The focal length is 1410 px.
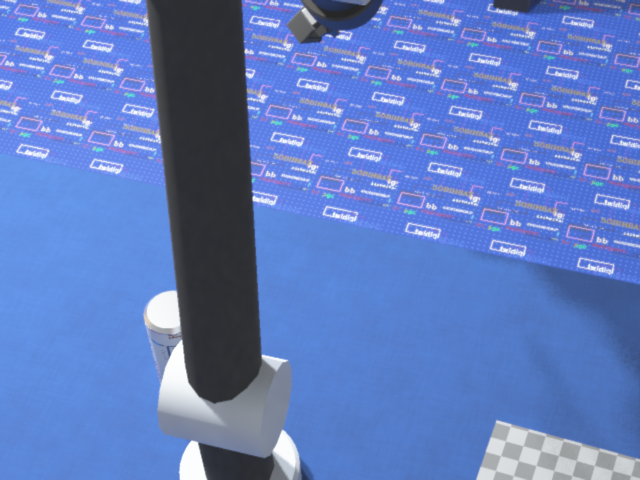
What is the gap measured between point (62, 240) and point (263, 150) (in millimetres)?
1096

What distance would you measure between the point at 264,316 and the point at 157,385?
5.45 inches

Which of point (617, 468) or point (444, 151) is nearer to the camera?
point (617, 468)

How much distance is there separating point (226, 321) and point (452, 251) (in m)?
0.46

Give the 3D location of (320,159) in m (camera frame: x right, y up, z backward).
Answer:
(0.001, 0.151, -2.647)

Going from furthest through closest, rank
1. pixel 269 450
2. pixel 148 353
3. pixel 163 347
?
pixel 148 353 > pixel 163 347 > pixel 269 450

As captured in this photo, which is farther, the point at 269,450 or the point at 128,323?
the point at 128,323

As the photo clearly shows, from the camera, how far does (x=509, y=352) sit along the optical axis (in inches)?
57.77

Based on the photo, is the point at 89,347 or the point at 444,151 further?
the point at 444,151

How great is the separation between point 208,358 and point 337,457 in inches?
10.30

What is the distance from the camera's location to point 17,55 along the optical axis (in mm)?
2889

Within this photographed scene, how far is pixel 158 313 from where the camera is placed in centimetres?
135.8

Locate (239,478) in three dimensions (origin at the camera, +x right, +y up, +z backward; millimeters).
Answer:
(-75, -221, -1312)

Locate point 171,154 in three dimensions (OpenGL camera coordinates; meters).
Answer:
(-0.112, 0.064, -1.061)

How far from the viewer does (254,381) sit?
1.23 m

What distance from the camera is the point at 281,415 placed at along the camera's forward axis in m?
1.28

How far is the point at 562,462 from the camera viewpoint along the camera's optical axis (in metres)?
1.38

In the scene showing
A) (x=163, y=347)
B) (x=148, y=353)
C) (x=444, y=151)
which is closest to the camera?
(x=163, y=347)

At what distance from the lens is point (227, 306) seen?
1.15 meters

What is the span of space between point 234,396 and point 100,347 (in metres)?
0.32

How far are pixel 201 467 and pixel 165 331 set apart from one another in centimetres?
13.6

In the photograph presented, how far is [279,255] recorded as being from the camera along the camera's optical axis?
157.1cm

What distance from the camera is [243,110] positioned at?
1.05 m
